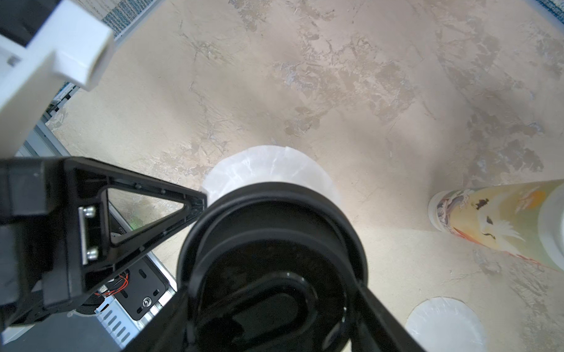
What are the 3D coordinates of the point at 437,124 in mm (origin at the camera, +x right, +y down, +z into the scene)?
(255, -79, 355)

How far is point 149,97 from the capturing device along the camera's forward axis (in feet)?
1.18

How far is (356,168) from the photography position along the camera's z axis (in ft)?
1.15

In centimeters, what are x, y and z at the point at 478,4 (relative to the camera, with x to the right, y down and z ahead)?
(33.6, -27.4, 37.1)

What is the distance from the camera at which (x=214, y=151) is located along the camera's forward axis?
0.35 metres

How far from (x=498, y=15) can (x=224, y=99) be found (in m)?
0.48

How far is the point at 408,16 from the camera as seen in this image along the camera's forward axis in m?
0.37

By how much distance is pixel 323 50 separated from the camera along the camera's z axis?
36.5cm

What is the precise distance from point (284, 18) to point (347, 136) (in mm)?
224

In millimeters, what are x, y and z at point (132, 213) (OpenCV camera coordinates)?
(-254, 59, 344)

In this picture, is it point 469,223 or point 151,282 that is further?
point 151,282

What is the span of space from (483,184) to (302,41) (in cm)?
36.7

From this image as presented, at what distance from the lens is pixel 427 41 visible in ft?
1.20

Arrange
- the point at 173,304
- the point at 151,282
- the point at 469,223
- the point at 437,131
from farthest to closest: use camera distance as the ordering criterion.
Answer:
the point at 437,131, the point at 151,282, the point at 469,223, the point at 173,304

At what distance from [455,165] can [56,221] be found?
1.530ft

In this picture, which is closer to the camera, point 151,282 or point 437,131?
point 151,282

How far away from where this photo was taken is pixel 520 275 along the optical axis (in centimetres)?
33.8

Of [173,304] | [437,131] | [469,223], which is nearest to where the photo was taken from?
[173,304]

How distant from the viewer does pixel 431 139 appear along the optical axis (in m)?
0.35

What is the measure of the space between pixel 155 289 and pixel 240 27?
0.44m

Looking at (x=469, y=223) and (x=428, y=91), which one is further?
(x=428, y=91)

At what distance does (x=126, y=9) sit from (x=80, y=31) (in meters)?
0.43

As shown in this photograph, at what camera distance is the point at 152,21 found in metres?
0.37
